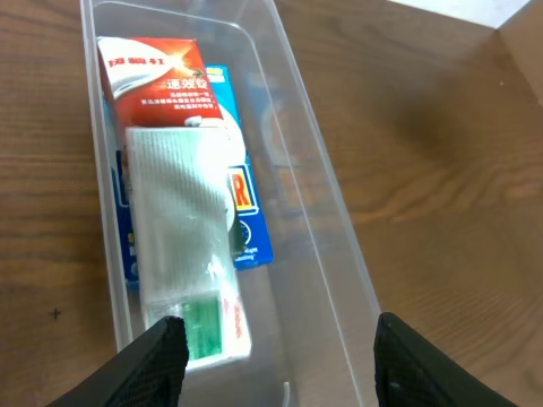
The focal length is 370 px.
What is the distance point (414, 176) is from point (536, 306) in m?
0.212

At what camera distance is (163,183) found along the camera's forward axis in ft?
0.716

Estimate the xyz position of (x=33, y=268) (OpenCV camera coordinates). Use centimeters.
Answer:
(-14.5, 4.0, 22.2)

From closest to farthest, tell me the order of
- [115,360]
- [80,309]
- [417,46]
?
[115,360] → [80,309] → [417,46]

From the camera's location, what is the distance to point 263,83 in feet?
0.902

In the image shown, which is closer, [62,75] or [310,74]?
[62,75]

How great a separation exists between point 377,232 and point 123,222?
23.9cm

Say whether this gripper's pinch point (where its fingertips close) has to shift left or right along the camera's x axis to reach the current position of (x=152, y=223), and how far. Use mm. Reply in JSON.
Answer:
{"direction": "left", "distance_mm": 67}

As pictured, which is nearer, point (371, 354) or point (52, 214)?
point (371, 354)

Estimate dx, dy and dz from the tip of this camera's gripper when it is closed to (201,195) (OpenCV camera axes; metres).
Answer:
(-0.042, -0.039, 0.130)

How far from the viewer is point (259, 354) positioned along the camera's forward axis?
0.262 metres

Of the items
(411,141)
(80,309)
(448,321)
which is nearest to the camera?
(80,309)

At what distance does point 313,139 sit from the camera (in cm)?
23.4

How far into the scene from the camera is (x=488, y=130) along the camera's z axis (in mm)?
545

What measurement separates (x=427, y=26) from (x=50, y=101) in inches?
22.59

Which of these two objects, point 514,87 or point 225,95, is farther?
point 514,87

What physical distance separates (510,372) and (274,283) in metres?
0.272

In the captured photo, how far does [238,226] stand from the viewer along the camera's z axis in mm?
254

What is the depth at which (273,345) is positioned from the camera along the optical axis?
26.9 cm

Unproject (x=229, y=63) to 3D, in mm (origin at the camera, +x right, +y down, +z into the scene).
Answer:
(-34, -112, 295)

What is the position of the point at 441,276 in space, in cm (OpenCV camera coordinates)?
(17.5, 7.5, 37.6)

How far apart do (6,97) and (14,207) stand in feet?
0.276

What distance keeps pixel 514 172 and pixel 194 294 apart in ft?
1.718

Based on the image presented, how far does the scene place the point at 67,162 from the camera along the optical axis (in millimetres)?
257

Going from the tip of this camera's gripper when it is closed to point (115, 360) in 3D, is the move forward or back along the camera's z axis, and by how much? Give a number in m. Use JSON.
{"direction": "back", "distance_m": 0.026}

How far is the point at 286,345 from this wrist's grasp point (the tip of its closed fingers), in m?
0.193

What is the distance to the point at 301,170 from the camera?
9.71 inches
